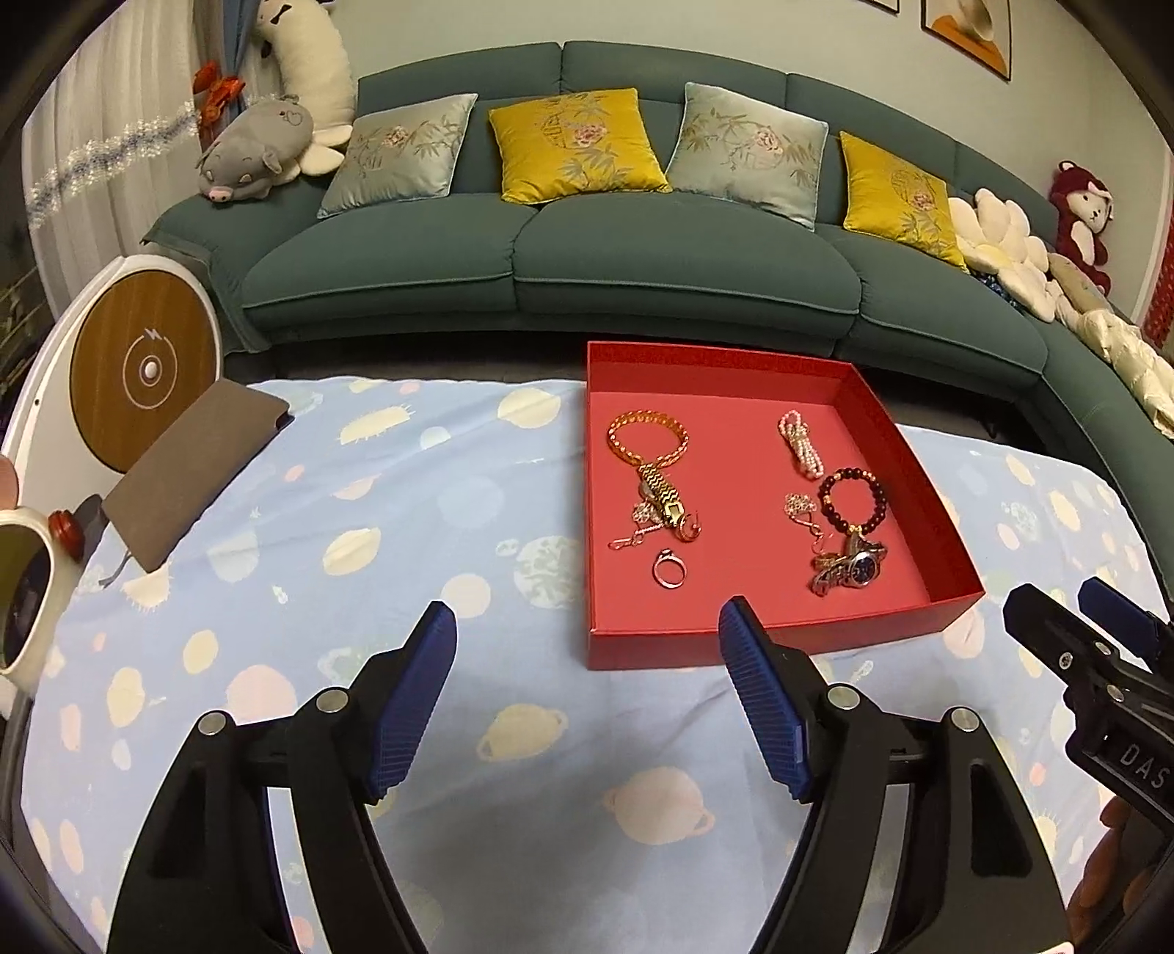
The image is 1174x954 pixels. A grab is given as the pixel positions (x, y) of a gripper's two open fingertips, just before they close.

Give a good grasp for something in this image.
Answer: [[781, 454], [825, 455]]

